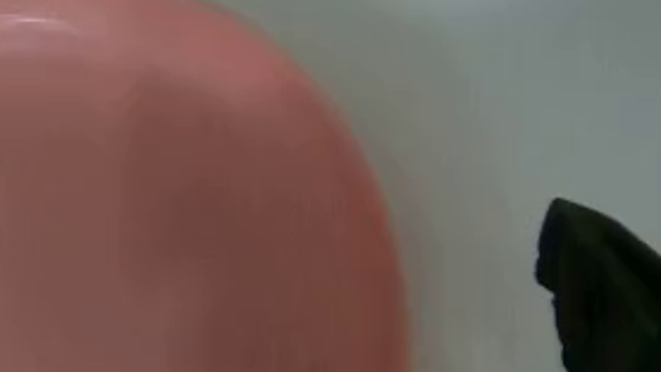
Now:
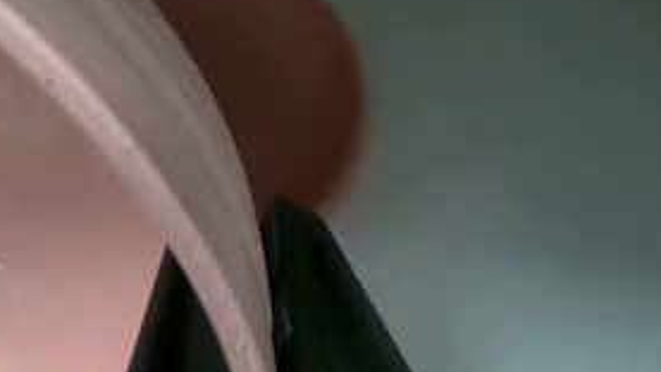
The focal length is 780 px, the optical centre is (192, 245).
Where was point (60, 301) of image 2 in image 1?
out of view
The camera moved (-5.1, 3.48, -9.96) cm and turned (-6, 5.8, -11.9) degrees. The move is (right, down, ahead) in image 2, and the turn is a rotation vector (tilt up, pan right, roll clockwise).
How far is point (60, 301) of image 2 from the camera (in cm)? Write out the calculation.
Same point in image 1: out of view, so can't triangulate
Depth ≈ 14.7 cm
